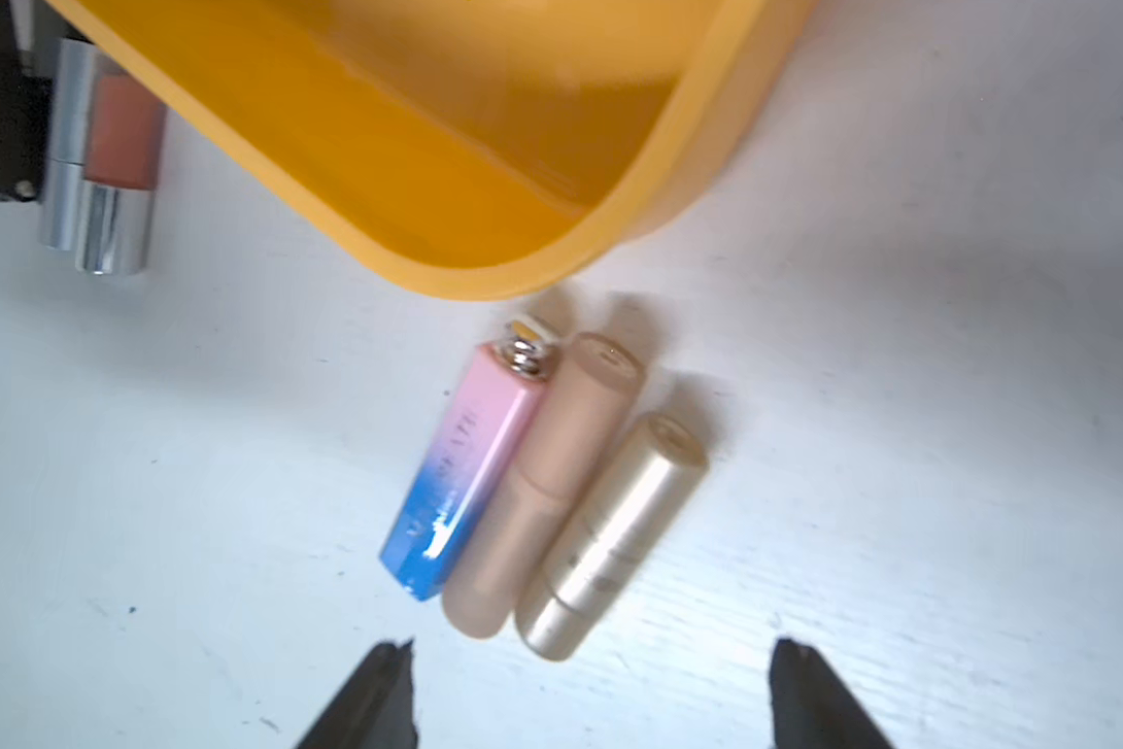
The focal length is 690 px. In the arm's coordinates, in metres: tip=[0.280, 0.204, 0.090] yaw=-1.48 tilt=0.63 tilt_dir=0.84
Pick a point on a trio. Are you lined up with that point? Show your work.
Trio: pixel (535, 498)
Going straight down, the gripper lands at: (738, 501)
Gap right in the picture ≈ -0.046 m
Gap up in the picture ≈ -0.001 m
Picture right, in the arm's axes = (cos(yaw), sin(yaw)) = (cos(-1.48), sin(-1.48)) = (0.091, -0.996)
Picture up, in the arm's axes = (-sin(yaw), cos(yaw)) = (0.996, 0.091)
Move = gap right × picture right + gap up × picture up = -0.046 × (0.091, -0.996) + (-0.001) × (0.996, 0.091) = (-0.005, 0.046) m
Goal = tip + move = (0.280, 0.204) + (-0.005, 0.046) = (0.275, 0.250) m
Distance to move = √((-0.005)² + 0.046²) = 0.046 m
Lined up (within 0.02 m)? 0.046 ≥ 0.02, so no
